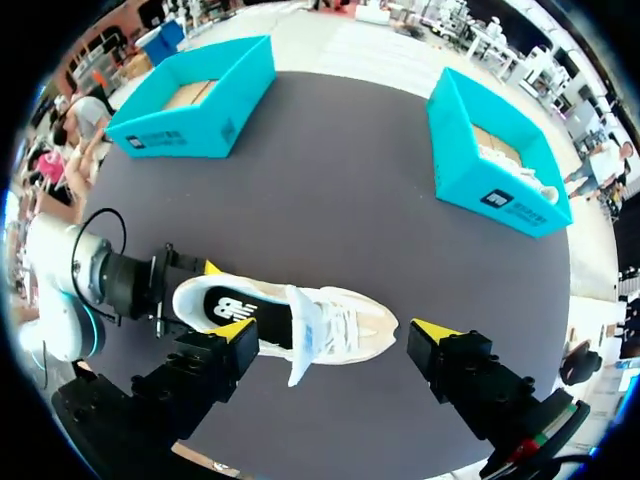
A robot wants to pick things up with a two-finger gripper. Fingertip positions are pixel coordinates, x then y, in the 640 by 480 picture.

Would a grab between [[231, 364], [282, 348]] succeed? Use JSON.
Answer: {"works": false, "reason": "misses"}

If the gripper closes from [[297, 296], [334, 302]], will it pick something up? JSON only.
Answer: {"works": false, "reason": "finger_hits_object"}

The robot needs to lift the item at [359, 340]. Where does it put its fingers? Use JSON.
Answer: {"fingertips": [[284, 355], [320, 364]]}

